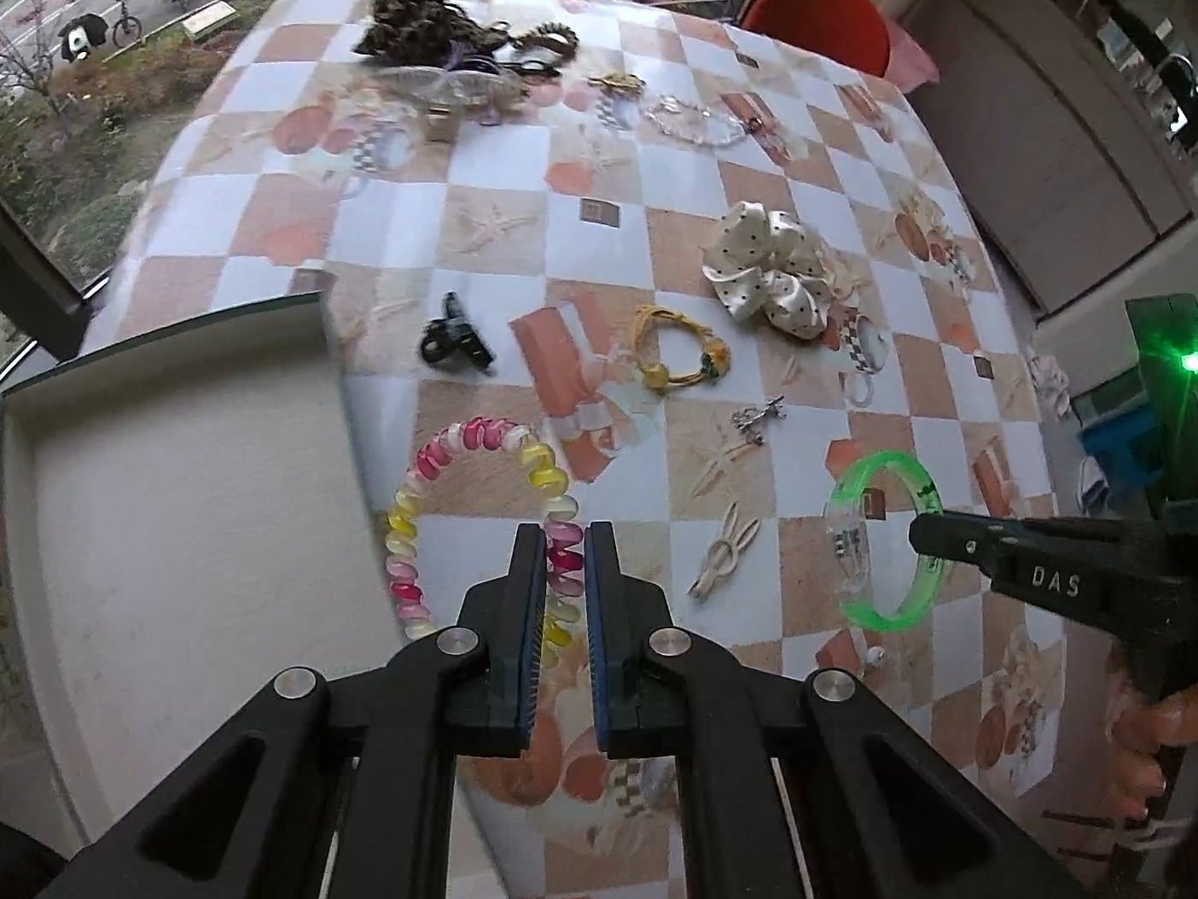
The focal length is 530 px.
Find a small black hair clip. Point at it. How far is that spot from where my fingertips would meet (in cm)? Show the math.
Where the fingertips would meet: pixel (566, 541), depth ≈ 13.1 cm
Small black hair clip: pixel (449, 334), depth ≈ 24.8 cm
Forward = object depth − fingertip depth = 24.8 − 13.1 = 11.7 cm
Right of the fingertips ≈ -5.6 cm
Down from the fingertips ≈ -6.8 cm
Straight-line distance = √(forward² + right² + down²) = √(11.7² + (-5.6)² + (-6.8)²) = 14.6 cm
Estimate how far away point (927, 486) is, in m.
0.194
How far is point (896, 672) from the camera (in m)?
0.246
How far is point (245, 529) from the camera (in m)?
0.205
